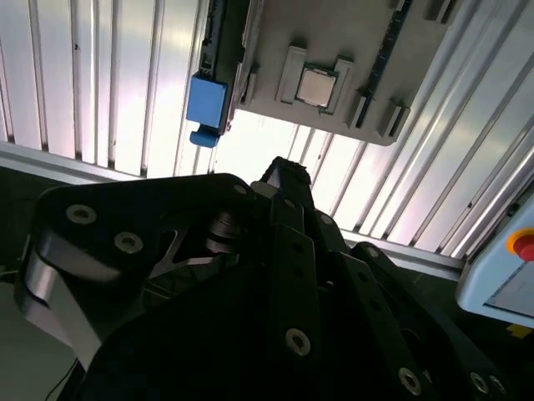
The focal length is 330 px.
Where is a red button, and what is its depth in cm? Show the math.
Position in the image: (523, 246)
Edges: (523, 236), (523, 260)
Size in the image = 260 − 236 = 24 px
Real size ≈ 2.6 cm
Distance = focal length × real size ÷ size in the image = 330 × 2.6 ÷ 24 = 35.8 cm
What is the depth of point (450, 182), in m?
0.39
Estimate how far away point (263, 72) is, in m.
0.33
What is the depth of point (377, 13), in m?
0.30
